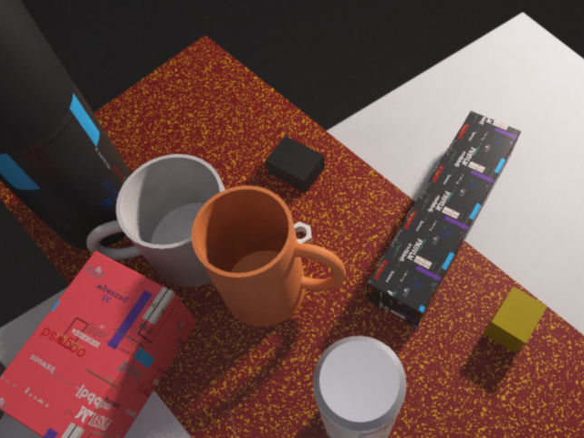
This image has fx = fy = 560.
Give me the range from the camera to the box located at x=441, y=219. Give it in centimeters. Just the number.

46.1

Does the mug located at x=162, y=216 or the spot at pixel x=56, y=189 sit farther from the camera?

mug located at x=162, y=216

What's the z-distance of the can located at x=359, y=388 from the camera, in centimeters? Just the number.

31.4

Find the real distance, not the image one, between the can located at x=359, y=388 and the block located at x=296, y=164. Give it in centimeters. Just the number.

25.6

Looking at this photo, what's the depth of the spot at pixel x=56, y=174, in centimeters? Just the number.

42.3

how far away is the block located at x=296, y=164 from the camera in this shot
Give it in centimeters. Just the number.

52.2

